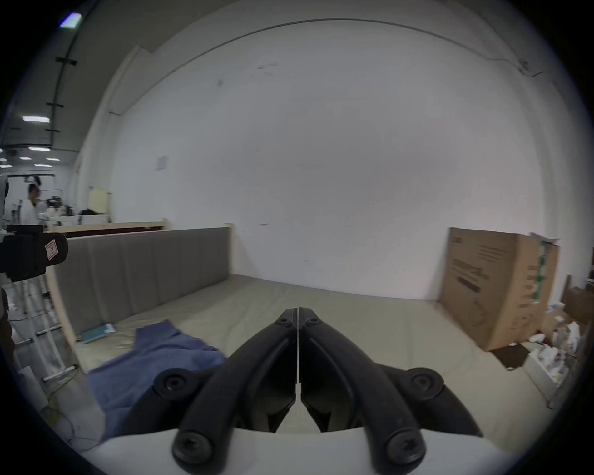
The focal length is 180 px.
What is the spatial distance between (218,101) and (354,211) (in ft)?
5.123

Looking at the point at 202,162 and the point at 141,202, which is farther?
the point at 141,202

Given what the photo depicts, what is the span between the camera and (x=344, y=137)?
1.006 m

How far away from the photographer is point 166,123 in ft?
4.698

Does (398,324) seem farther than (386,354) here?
Yes

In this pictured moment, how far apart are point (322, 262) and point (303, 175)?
57.2 centimetres

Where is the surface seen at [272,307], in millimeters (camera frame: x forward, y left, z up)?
(827, 119, -345)

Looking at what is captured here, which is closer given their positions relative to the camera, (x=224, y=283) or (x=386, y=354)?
(x=386, y=354)

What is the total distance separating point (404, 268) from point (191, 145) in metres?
2.009

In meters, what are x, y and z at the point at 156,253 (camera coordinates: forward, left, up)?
(0.657, 0.652, -0.074)

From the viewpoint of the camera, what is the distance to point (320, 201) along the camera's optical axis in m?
1.088

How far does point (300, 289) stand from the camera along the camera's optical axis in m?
1.099

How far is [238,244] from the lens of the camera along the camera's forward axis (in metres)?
1.271

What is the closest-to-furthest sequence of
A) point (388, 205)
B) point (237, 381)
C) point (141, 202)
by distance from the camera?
point (237, 381) < point (388, 205) < point (141, 202)

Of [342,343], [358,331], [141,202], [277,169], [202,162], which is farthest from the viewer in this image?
[141,202]

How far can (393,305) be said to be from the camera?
876 mm

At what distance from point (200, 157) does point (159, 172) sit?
67.6 cm

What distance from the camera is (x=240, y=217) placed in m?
1.248

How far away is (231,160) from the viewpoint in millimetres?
1231

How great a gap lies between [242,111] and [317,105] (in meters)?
0.614

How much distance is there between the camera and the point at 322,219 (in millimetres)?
1094

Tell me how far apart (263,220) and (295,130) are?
2.210ft

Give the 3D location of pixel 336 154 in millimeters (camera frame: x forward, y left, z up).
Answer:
(1031, -250, 524)
